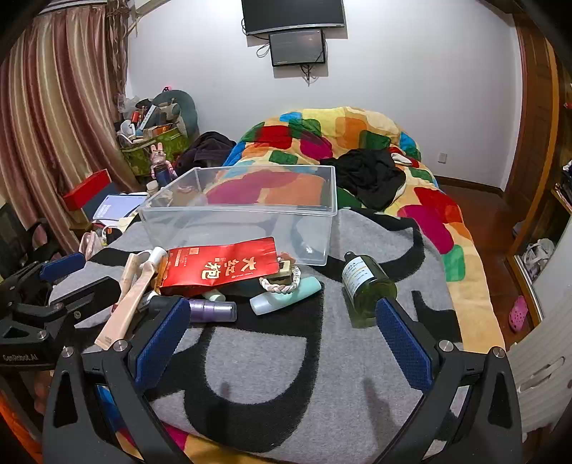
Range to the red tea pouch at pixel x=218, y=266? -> 0.220 metres
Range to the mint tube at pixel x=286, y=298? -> 0.202 metres
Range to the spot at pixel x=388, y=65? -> 1.131 metres
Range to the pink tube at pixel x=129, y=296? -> 0.198 metres
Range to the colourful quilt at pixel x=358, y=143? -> 0.820 metres
